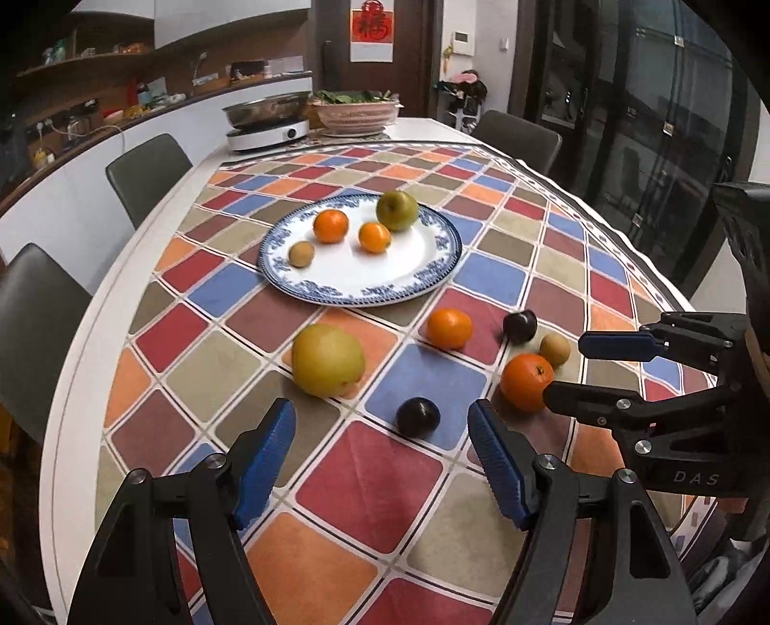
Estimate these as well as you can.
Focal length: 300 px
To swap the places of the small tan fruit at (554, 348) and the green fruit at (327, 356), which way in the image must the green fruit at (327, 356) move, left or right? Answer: Right.
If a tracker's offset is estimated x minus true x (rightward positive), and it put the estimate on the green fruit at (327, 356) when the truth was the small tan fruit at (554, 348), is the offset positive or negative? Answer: Negative.
